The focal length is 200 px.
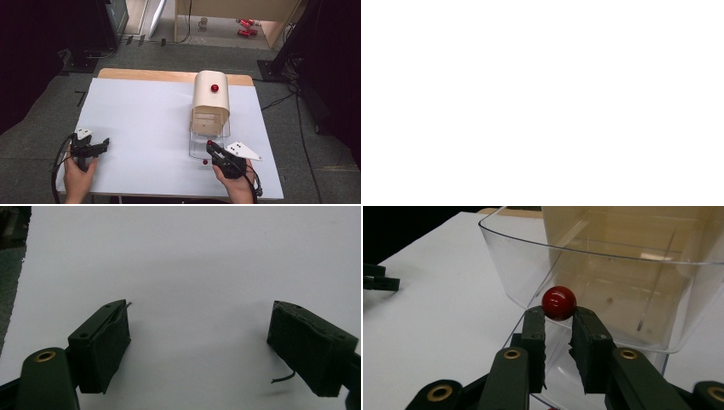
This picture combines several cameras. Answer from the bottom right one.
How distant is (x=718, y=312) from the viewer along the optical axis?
0.787ft

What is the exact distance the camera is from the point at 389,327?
315 millimetres

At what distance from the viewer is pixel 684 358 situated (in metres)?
0.21

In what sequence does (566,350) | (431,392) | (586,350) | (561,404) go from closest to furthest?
(431,392) < (586,350) < (561,404) < (566,350)

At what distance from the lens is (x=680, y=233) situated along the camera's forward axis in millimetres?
245

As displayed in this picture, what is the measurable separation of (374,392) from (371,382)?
0.02 metres

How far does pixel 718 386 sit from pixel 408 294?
1.427 ft

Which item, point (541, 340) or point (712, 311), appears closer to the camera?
point (541, 340)

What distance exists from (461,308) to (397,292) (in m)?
0.17

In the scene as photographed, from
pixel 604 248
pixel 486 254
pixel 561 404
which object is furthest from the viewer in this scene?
pixel 486 254

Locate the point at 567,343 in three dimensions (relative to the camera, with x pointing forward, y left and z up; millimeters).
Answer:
(244, -29, -43)

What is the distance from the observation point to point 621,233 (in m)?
0.27

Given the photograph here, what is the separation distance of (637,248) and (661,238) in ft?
0.09

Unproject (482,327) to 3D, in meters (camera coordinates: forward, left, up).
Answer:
(0.284, 0.087, -0.027)

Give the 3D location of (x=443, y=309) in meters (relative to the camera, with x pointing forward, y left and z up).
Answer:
(0.323, 0.162, -0.002)

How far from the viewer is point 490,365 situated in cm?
23.8

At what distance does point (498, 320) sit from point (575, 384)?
0.460ft

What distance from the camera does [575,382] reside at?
0.21 m

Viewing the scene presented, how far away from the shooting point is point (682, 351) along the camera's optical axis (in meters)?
0.21

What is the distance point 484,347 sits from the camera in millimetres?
258

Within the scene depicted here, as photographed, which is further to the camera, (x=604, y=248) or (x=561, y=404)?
(x=604, y=248)

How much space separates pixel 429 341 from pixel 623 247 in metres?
0.30

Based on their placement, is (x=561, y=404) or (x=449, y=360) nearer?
(x=561, y=404)
